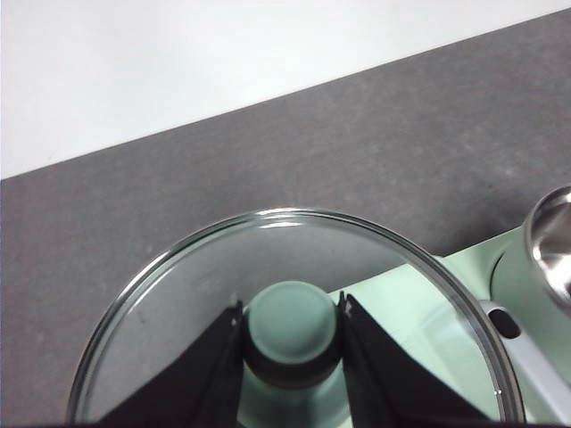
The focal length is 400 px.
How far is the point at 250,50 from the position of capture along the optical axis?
56.7 centimetres

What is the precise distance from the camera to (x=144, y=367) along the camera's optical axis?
0.163 m

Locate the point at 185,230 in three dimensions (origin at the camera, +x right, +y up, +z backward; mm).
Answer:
(-134, -20, -506)

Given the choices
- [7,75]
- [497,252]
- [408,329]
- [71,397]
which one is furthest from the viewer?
[7,75]

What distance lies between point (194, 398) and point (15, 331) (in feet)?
1.533

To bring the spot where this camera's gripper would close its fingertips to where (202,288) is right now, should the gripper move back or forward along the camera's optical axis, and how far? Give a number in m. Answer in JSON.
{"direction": "forward", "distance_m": 0.059}

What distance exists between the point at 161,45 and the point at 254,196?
22.2 cm

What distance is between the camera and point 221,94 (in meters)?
0.605

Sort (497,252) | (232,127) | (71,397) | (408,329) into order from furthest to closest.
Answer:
(232,127), (497,252), (408,329), (71,397)

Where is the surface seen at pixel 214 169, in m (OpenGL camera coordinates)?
(-0.108, 0.062, -0.564)

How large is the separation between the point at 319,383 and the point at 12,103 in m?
0.544

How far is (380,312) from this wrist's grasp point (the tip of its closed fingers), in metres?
0.071

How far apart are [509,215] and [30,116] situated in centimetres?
61.0

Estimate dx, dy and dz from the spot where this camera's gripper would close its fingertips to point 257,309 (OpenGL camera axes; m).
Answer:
(-0.011, 0.003, 0.010)

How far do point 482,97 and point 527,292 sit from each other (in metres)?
0.408

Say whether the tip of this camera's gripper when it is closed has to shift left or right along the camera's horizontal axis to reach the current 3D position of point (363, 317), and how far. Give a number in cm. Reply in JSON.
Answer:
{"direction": "right", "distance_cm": 1.7}

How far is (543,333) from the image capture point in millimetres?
314

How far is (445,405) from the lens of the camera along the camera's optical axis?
0.069m

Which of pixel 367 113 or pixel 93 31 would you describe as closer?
pixel 93 31

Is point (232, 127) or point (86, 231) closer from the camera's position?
point (86, 231)

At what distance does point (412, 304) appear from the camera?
0.178m

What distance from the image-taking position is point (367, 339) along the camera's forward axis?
92mm

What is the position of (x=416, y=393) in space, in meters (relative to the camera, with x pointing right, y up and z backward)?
(0.022, -0.032, -0.073)

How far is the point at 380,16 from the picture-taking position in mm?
614

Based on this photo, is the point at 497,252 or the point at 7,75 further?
the point at 7,75

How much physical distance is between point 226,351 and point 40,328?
1.449 feet

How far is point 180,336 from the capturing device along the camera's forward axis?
0.568ft
